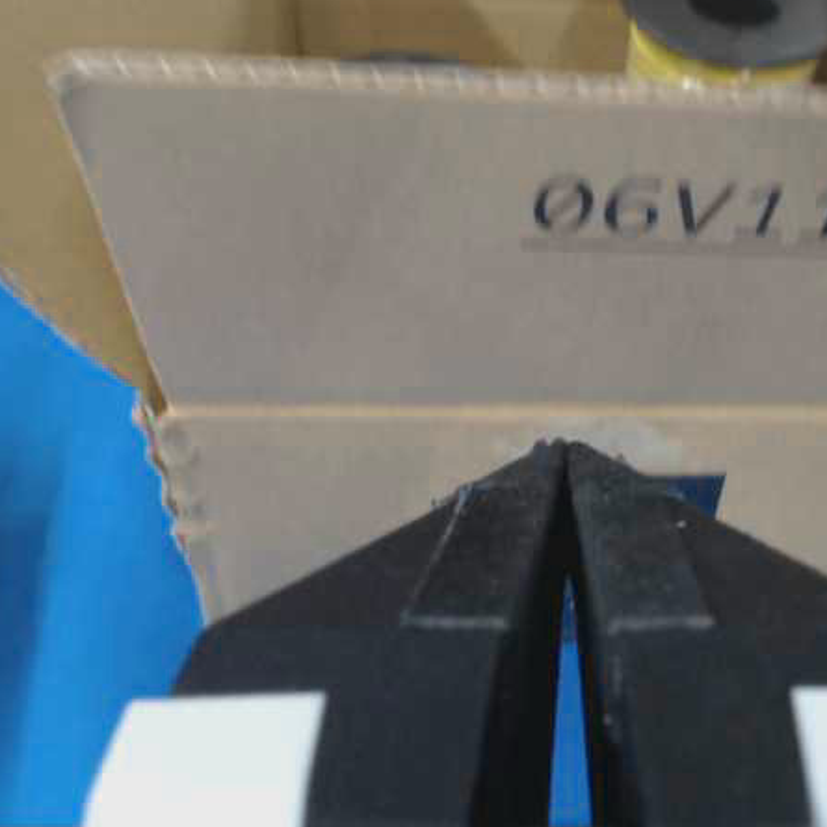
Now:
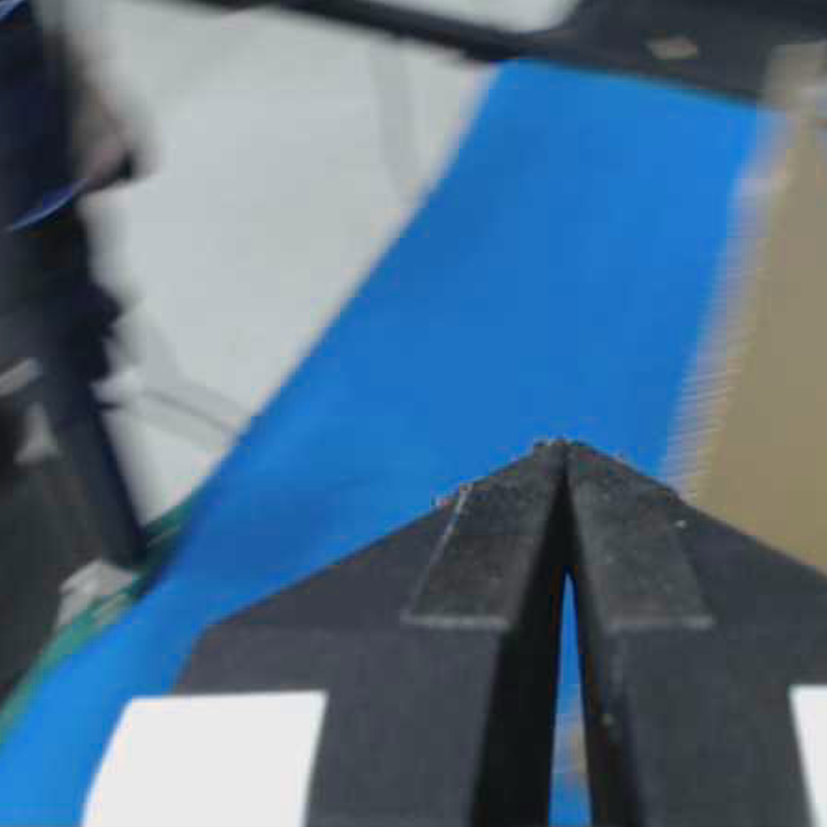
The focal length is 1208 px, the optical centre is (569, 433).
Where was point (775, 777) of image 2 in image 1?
on the gripper
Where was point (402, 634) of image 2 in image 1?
on the gripper
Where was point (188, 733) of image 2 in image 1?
on the gripper
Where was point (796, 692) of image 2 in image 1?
on the gripper
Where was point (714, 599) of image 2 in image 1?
on the gripper
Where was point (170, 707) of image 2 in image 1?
on the gripper
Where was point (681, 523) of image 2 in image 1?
on the gripper
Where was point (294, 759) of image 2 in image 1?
on the gripper
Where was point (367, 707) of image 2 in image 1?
on the gripper
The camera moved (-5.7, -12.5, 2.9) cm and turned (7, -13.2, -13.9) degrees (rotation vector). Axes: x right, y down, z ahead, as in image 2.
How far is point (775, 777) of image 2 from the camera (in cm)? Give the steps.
Same point in image 1: it moves with the camera, so can't triangulate
Estimated depth ≈ 7.8 cm
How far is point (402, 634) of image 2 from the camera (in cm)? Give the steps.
Same point in image 1: it moves with the camera, so can't triangulate
Estimated depth ≈ 9.6 cm
